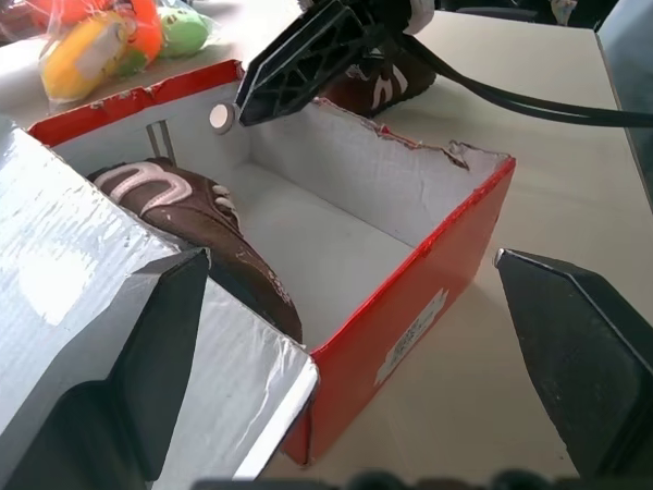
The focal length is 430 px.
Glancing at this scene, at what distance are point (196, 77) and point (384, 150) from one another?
111 mm

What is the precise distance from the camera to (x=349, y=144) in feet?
0.742

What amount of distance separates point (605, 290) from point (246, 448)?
0.252ft

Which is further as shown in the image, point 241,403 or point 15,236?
point 15,236

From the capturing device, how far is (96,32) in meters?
0.368

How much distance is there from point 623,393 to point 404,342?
0.333ft

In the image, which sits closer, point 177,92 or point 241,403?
point 241,403

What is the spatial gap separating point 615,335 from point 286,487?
0.176 feet

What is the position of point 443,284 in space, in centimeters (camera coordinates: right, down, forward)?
(4.6, 1.6, 17.2)

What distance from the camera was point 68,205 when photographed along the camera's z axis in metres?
0.142

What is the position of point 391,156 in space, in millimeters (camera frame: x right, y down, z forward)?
(32, -43, 212)

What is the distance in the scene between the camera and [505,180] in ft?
0.564

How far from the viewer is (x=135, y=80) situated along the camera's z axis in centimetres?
40.1

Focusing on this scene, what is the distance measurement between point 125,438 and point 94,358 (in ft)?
0.044

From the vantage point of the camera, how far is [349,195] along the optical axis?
24.8cm

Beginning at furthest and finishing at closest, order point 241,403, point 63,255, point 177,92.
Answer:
point 177,92 > point 63,255 > point 241,403

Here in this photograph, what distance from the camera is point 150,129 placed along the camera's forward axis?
0.744 feet

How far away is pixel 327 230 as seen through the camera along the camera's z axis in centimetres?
24.7

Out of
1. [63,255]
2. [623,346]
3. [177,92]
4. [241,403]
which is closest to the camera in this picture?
[623,346]

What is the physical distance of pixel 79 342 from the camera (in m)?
0.064

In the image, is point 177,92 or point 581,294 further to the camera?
point 177,92

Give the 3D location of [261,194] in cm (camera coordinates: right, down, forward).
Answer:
(-4.1, -3.2, 27.5)

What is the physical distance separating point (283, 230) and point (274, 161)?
5.7 cm
